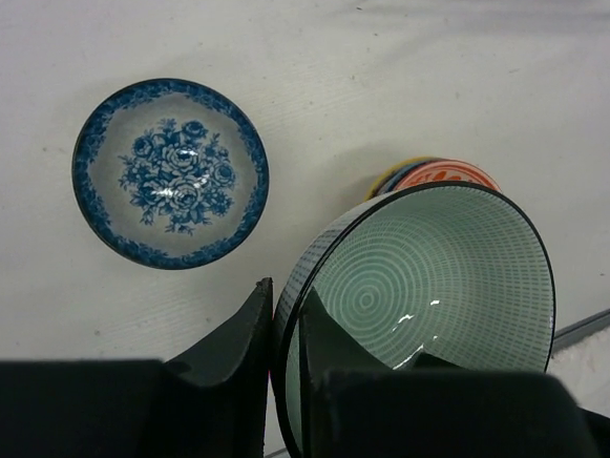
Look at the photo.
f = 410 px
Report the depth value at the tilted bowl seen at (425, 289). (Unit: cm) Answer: 17.8 centimeters
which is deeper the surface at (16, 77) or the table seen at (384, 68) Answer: the table seen at (384, 68)
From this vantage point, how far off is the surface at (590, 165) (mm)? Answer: 419 millimeters
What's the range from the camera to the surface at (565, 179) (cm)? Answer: 41.4 centimeters
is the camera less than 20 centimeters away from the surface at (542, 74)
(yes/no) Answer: no
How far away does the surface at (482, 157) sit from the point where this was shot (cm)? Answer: 39.3 centimeters
